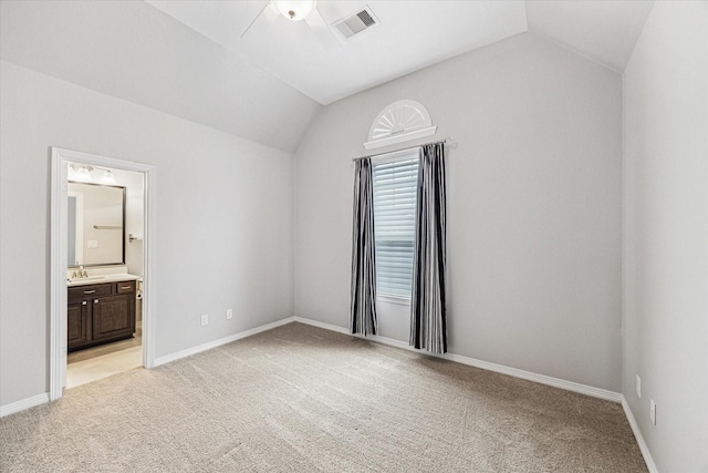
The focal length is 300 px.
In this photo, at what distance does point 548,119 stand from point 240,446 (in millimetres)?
3418

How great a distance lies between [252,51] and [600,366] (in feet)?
13.7

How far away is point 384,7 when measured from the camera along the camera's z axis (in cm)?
241

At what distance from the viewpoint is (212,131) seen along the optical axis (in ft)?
11.6

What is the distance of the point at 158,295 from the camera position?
307 centimetres

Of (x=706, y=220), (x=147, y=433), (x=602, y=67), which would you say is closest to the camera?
(x=706, y=220)

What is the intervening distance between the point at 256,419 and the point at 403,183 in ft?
8.89

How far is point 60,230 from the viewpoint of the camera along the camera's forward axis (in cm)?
246

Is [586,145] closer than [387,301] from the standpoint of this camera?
Yes

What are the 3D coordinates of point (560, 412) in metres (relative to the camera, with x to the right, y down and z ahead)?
(1.52, 1.29, 2.22)

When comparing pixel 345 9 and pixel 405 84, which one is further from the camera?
pixel 405 84

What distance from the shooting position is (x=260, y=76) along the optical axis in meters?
3.36

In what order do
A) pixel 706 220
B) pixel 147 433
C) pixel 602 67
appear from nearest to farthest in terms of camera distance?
pixel 706 220
pixel 147 433
pixel 602 67

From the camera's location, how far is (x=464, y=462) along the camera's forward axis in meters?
1.75

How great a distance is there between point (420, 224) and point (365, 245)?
0.78 metres

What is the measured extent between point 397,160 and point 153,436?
3.28m

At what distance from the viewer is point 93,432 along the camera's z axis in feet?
6.62

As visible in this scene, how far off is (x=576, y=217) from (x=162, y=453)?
3405 mm

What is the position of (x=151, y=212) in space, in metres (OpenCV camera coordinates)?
(-2.02, -0.24, 3.00)

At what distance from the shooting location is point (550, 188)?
261cm

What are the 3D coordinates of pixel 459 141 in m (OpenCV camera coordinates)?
(1.08, -0.97, 3.08)

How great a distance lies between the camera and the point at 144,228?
2.98 m
